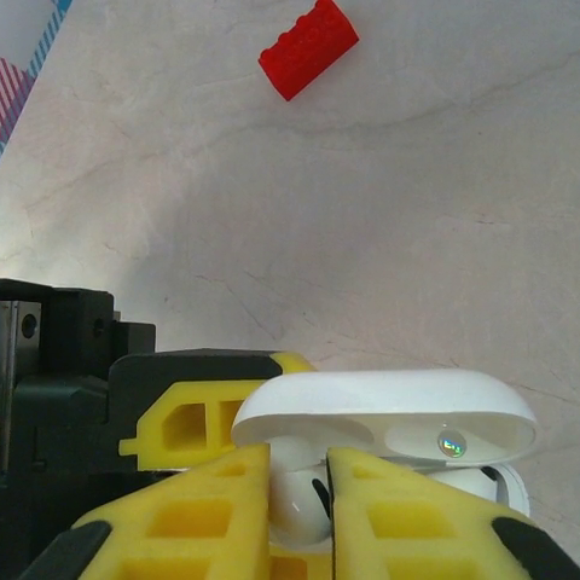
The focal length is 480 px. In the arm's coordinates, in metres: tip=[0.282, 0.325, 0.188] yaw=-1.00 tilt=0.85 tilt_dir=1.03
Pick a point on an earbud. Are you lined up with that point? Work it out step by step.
Earbud: pixel (301, 505)
Going straight down, the gripper lands at: (313, 468)
Error right in the picture ~ -0.003 m
Error up in the picture ~ -0.007 m
Picture right, in the arm's axes = (cos(yaw), sin(yaw)) = (cos(-1.00), sin(-1.00)) = (0.540, -0.841)
Picture up, in the arm's axes = (-sin(yaw), cos(yaw)) = (0.841, 0.540)
Move = error right * picture right + error up * picture up = -0.003 * (0.540, -0.841) + (-0.007) * (0.841, 0.540) = (-0.008, -0.001) m
Goal = tip + move = (0.282, 0.325) + (-0.008, -0.001) = (0.274, 0.324) m
Length of the move = sqrt((-0.008)**2 + (-0.001)**2) = 0.008 m
Lined up (within 0.02 m)? 0.008 < 0.02, so yes
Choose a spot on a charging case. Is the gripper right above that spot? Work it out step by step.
Charging case: pixel (382, 412)
Going straight down, the gripper lands at: (313, 468)
Error right in the picture ~ 0.017 m
Error up in the picture ~ 0.010 m
Picture right, in the arm's axes = (cos(yaw), sin(yaw)) = (cos(-1.00), sin(-1.00)) = (0.540, -0.841)
Picture up, in the arm's axes = (-sin(yaw), cos(yaw)) = (0.841, 0.540)
Move = error right * picture right + error up * picture up = 0.017 * (0.540, -0.841) + 0.010 * (0.841, 0.540) = (0.018, -0.009) m
Goal = tip + move = (0.282, 0.325) + (0.018, -0.009) = (0.300, 0.316) m
Length of the move = sqrt(0.018**2 + (-0.009)**2) = 0.02012 m
Lined up (within 0.02 m)? 0.02012 >= 0.02, so no
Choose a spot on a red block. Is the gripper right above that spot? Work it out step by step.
Red block: pixel (308, 48)
Going straight down, the gripper lands at: (313, 468)
Error right in the picture ~ -0.064 m
Error up in the picture ~ 0.252 m
Picture right, in the arm's axes = (cos(yaw), sin(yaw)) = (cos(-1.00), sin(-1.00)) = (0.540, -0.841)
Picture up, in the arm's axes = (-sin(yaw), cos(yaw)) = (0.841, 0.540)
Move = error right * picture right + error up * picture up = -0.064 * (0.540, -0.841) + 0.252 * (0.841, 0.540) = (0.177, 0.190) m
Goal = tip + move = (0.282, 0.325) + (0.177, 0.190) = (0.459, 0.515) m
Length of the move = sqrt(0.177**2 + 0.190**2) = 0.260 m
Lined up (within 0.02 m)? 0.260 >= 0.02, so no
